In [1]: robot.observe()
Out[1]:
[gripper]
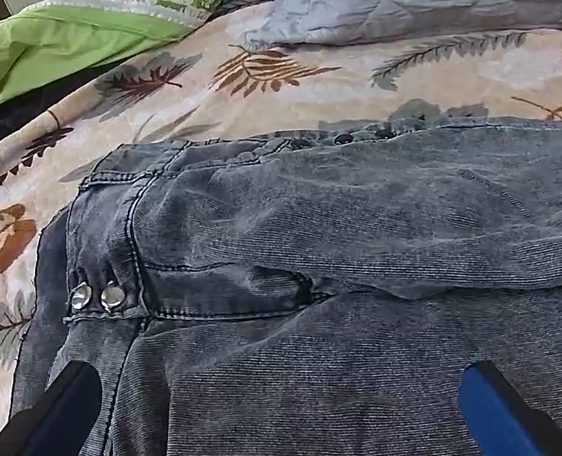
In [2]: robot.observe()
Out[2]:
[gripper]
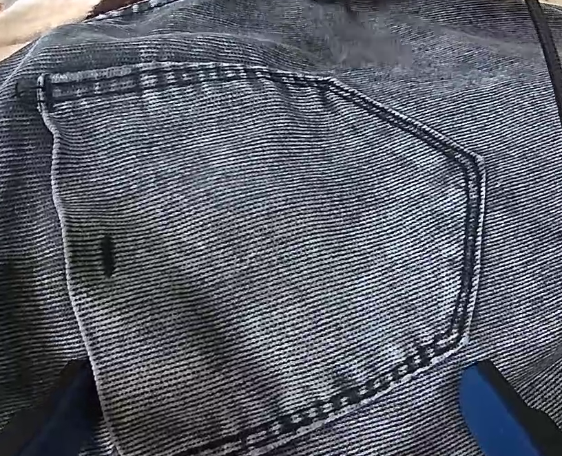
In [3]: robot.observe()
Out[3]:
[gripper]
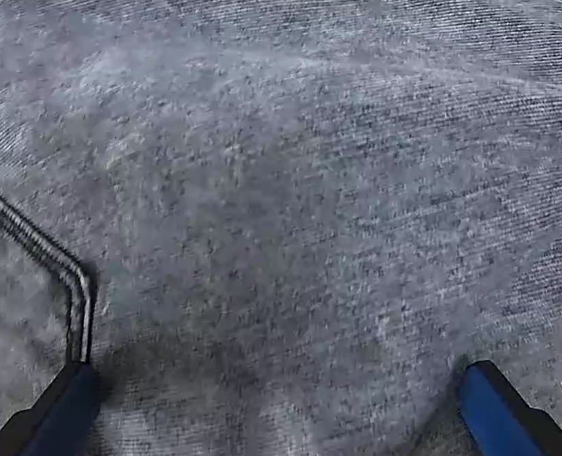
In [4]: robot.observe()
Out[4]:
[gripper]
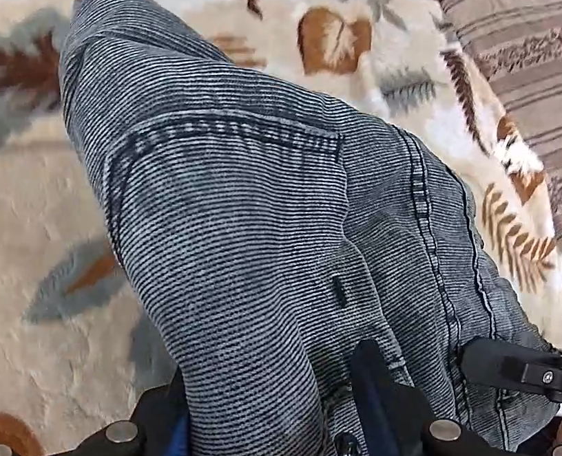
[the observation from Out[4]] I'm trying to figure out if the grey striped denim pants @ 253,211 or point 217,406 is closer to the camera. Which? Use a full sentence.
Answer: Checking the grey striped denim pants @ 253,211 against point 217,406, the one with less depth is point 217,406.
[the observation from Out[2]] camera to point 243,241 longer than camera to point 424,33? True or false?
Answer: false
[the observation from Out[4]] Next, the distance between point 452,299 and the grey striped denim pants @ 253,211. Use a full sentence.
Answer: The distance from point 452,299 to the grey striped denim pants @ 253,211 is 96 millimeters.
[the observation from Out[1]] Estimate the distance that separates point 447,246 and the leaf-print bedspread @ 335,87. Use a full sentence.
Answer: In the real scene, point 447,246 and the leaf-print bedspread @ 335,87 are separated by 262 millimeters, point to point.
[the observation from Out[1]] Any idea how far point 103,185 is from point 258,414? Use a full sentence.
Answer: Taking depth into account, point 103,185 and point 258,414 are 197 millimeters apart.
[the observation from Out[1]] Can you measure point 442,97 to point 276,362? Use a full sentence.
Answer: The actual distance between point 442,97 and point 276,362 is close to 293 millimeters.
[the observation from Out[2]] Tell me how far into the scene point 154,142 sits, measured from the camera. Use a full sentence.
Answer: The distance from the camera to point 154,142 is 110 millimeters.
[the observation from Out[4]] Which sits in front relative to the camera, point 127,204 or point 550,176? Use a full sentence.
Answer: Of point 127,204 and point 550,176, nearest the camera position is point 127,204.
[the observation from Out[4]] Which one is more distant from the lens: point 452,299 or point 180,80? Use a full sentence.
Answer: Of point 452,299 and point 180,80, the more remote from the camera is point 452,299.
